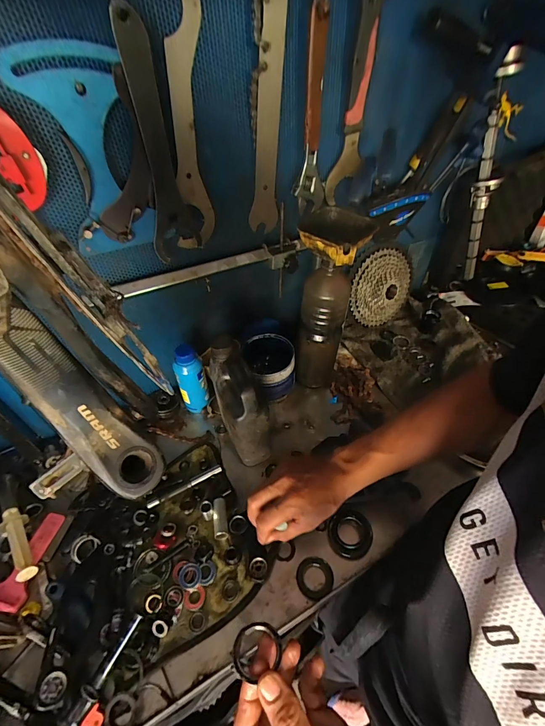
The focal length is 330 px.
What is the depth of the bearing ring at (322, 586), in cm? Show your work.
Edges: (314, 556), (314, 602)
Actual span: about 6.0 cm
Span in pixels = 602 - 556 = 46 px
Distance from the camera = focal length * actual span / span in pixels = 330 * 6.0 / 46 = 43.0 cm
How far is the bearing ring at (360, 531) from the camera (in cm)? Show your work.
Edges: (349, 508), (349, 560)
Actual span: about 7.5 cm
Span in pixels = 560 - 508 = 52 px
Distance from the camera = focal length * actual span / span in pixels = 330 * 7.5 / 52 = 47.6 cm
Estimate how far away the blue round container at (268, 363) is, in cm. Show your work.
Edges: (269, 333), (269, 400)
Actual span: about 13.1 cm
Span in pixels = 400 - 333 = 67 px
Distance from the camera = focal length * actual span / span in pixels = 330 * 13.1 / 67 = 64.5 cm
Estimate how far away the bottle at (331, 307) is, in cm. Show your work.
Edges: (349, 210), (298, 383)
Actual span: about 30.9 cm
Span in pixels = sqrt((349 - 298)^2 + (383 - 210)^2) = 180 px
Distance from the camera = focal length * actual span / span in pixels = 330 * 30.9 / 180 = 56.6 cm
